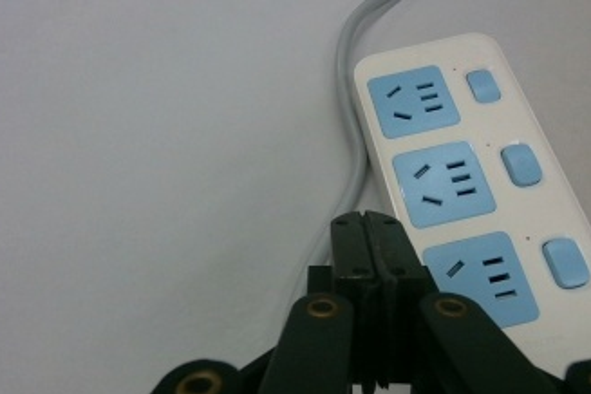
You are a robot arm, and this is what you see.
1. How long is the small blue switch at <562, 255> from one end to the other? Use a full sentence.
The estimated length of the small blue switch at <562, 255> is 1.8 cm.
